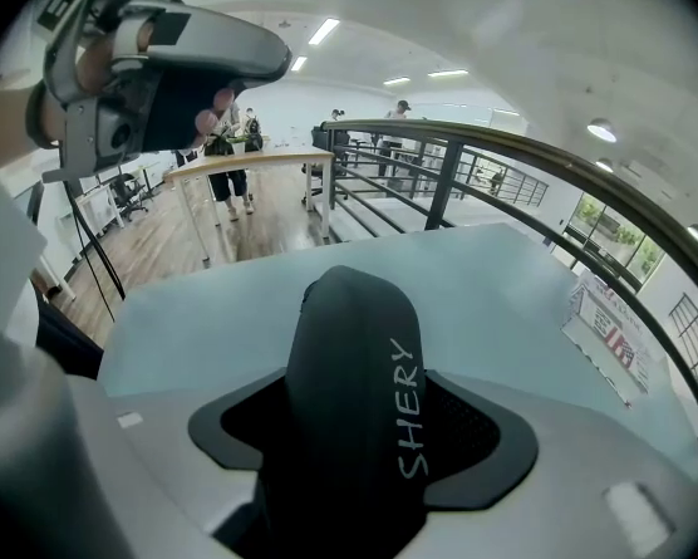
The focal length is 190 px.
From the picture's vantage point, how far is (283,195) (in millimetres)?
2678

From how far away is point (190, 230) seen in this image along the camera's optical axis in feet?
6.02

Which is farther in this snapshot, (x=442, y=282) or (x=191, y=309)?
(x=442, y=282)

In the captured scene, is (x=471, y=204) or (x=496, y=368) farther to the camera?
(x=471, y=204)

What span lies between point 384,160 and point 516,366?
123.3 cm

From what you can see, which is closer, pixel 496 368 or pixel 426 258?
pixel 496 368

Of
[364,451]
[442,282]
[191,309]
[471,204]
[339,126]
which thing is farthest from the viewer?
[471,204]

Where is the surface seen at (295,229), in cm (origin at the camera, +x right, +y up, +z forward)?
(-56.7, 52.9, 193.7)

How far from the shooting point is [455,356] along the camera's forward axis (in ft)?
0.47

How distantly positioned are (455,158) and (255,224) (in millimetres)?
2001

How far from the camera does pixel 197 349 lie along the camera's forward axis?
0.13 metres

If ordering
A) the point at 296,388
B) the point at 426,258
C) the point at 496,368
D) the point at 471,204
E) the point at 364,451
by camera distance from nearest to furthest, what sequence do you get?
the point at 364,451 → the point at 296,388 → the point at 496,368 → the point at 426,258 → the point at 471,204

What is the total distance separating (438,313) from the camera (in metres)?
0.18

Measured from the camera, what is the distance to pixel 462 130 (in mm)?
509

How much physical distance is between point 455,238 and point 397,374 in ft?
0.97

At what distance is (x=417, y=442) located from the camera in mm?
74

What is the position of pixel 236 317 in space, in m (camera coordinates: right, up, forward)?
(-0.102, -0.034, 0.158)

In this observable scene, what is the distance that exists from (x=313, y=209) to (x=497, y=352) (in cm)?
248.9

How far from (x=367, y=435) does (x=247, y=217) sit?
2.47 m

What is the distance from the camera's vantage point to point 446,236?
30.5cm

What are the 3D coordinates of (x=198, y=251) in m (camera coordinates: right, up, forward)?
(-1.439, 0.258, 1.556)

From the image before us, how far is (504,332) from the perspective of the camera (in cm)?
16.0

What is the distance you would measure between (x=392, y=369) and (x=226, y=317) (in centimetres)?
15.0
